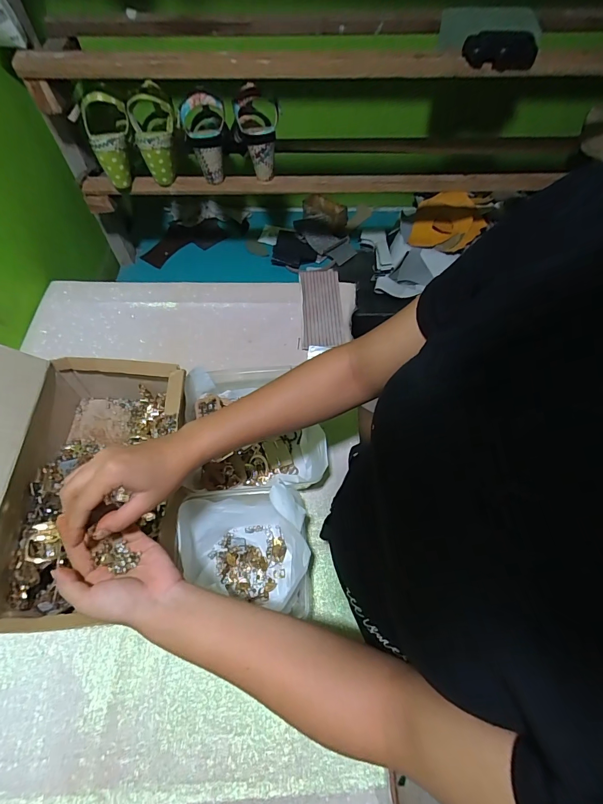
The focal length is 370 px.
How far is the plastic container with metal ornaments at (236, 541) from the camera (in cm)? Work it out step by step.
Edge pixels: (278, 480), (278, 612)
Real size ≈ 17.1 cm
Size in the image = 612 - 480 = 132 px
Distance = focal length · real size / size in the image = 370 · 17.1 / 132 = 47.9 cm
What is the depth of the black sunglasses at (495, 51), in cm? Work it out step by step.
Edge pixels: (461, 51), (538, 51)
Real size ≈ 12.2 cm
Size in the image = 538 - 461 = 77 px
Distance = focal length · real size / size in the image = 370 · 12.2 / 77 = 58.6 cm
